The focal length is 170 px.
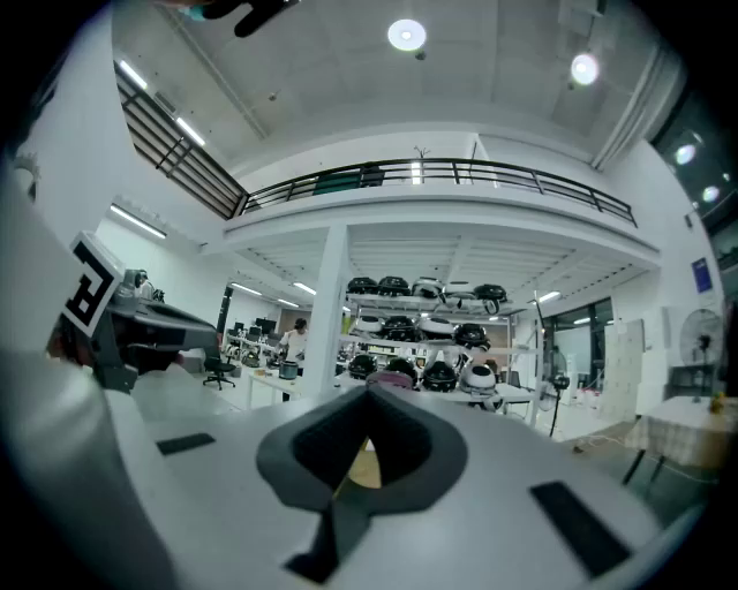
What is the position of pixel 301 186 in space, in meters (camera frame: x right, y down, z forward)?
(-1.150, -1.855, 2.525)

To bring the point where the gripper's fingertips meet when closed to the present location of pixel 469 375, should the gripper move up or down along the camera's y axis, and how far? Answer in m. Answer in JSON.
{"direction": "down", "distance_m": 0.658}

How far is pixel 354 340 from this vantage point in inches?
62.72

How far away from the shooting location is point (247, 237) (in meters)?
2.273

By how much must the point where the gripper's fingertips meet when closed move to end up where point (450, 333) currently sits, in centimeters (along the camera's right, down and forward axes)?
(68.3, 26.1, 127.2)

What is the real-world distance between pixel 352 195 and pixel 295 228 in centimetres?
82.2

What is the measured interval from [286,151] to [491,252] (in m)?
4.655

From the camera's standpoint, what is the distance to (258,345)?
5.078 m

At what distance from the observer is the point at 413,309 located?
2065 mm

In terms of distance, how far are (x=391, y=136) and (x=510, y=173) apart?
222.4 centimetres

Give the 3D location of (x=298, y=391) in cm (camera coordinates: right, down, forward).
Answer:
(-79.1, 104.2, 169.8)

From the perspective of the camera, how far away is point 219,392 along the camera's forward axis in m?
2.247

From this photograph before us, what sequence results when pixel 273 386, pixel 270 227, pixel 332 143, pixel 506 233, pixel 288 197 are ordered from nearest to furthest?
pixel 506 233
pixel 273 386
pixel 270 227
pixel 288 197
pixel 332 143

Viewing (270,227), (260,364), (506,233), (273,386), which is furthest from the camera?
(260,364)

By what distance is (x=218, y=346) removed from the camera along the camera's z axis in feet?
9.722

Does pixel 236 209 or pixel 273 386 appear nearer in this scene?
pixel 273 386

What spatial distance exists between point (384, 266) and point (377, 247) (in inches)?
25.94

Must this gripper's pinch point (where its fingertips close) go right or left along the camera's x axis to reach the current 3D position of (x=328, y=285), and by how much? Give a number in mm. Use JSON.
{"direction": "left", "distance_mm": 409}

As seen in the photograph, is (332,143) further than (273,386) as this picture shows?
Yes

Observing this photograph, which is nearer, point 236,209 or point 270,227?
point 270,227

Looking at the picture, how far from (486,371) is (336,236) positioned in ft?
6.593

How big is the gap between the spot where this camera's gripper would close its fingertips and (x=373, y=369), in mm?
1762

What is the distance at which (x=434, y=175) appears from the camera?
201.8cm

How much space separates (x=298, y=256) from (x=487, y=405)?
3.554 metres

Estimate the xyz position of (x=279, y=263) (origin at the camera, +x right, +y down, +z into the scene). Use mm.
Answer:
(-2024, -744, 3608)

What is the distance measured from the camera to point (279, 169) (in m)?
3.491

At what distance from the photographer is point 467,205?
157.7 cm
